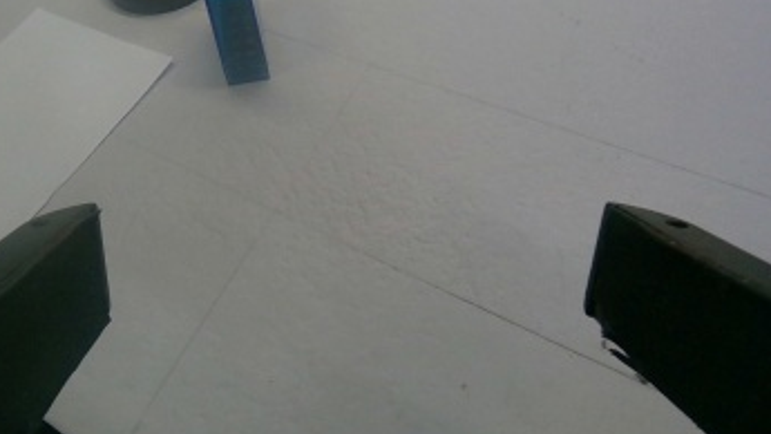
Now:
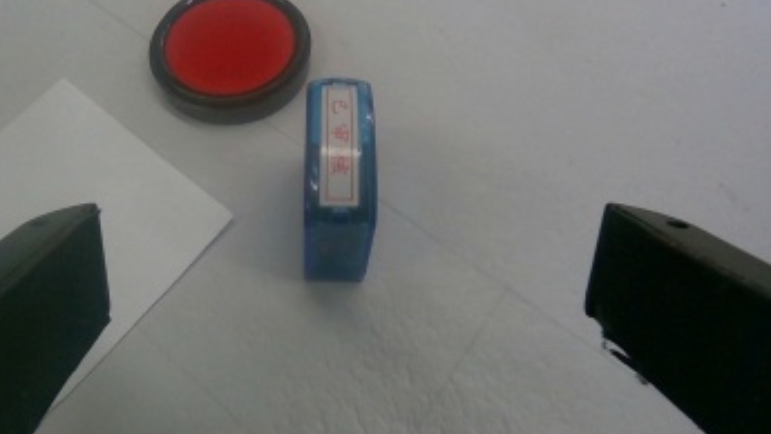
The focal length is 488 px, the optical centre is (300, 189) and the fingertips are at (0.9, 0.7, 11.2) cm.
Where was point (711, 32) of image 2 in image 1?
out of view
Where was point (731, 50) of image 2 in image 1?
out of view
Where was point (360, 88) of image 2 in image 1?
out of view
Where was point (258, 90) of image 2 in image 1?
out of view
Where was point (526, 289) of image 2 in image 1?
[384, 62]
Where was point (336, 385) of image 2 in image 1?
[257, 138]
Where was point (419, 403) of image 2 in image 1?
[315, 136]
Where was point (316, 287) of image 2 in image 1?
[237, 88]
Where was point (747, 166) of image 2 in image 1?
out of view
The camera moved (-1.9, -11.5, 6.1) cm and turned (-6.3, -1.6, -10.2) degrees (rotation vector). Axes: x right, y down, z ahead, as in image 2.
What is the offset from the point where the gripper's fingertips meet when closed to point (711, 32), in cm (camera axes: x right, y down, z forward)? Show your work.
Match in image 1: out of view, so can't triangulate
Estimated depth ≈ 21.6 cm
Right of the camera ≈ 18.4 cm
Down from the camera ≈ -7.0 cm
From the fingertips = (right, down, depth) - fingertips = (18.4, -7.0, 21.6) - (0.9, 0.7, 11.2) = (17.5, -7.7, 10.4) cm
Would the fingertips close on that exact spot? no
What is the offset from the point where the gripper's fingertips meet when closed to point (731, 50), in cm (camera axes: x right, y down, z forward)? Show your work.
Match in image 1: out of view, so can't triangulate
Estimated depth ≈ 21.2 cm
Right of the camera ≈ 18.9 cm
Down from the camera ≈ -6.1 cm
From the fingertips = (right, down, depth) - fingertips = (18.9, -6.1, 21.2) - (0.9, 0.7, 11.2) = (18.0, -6.8, 10.0) cm
Would the fingertips close on that exact spot? no
